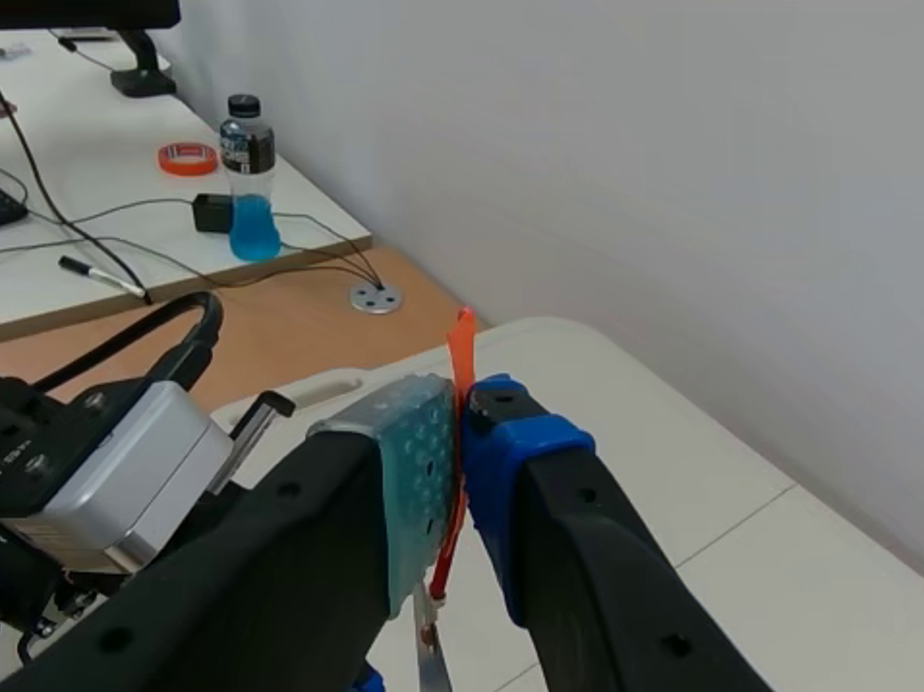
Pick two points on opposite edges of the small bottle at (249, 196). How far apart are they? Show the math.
Physical size ≈ 22.4 cm
Endpoints: (245, 95), (253, 259)
Apparent size = √((253 - 245)² + (259 - 95)²) = 164 px
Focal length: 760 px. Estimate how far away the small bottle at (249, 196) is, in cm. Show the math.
Depth = focal length · physical size / apparent size = 760 · 22.4 / 164 = 103.8 cm
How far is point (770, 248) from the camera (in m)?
0.690
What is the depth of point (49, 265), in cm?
98.1
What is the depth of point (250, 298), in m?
1.015
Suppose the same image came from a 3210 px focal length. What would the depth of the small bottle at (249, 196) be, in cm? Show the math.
Depth = focal length · physical size / apparent size = 3210 · 22.4 / 164 = 438.4 cm
